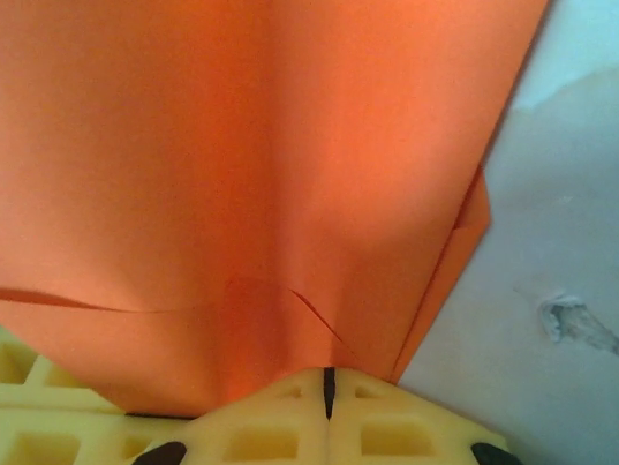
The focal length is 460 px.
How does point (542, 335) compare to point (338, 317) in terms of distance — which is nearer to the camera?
point (542, 335)

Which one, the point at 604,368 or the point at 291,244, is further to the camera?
the point at 291,244

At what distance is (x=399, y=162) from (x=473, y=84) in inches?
0.58

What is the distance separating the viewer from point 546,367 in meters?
0.060

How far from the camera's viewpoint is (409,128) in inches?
2.45

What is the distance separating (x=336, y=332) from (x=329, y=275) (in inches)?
0.48

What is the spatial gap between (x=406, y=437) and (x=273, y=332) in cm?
3.2

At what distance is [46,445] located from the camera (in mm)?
79

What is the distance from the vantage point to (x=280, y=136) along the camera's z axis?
7.3cm

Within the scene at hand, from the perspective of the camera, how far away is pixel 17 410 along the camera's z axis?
8.0 centimetres

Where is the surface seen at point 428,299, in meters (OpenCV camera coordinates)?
(0.019, 0.011, 0.073)

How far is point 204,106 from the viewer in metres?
0.068

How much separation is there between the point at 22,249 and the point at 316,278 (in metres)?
0.045

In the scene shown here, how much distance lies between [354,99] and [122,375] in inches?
2.41

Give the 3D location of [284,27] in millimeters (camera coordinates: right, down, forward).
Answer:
(-4, -29, 64)

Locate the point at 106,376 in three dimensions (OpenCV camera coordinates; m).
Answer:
(-0.035, 0.025, 0.081)

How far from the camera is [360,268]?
2.97 inches

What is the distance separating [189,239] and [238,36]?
3.2 cm

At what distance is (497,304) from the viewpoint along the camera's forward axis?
0.064 m

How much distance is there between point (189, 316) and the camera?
0.265ft

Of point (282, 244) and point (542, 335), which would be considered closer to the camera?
point (542, 335)
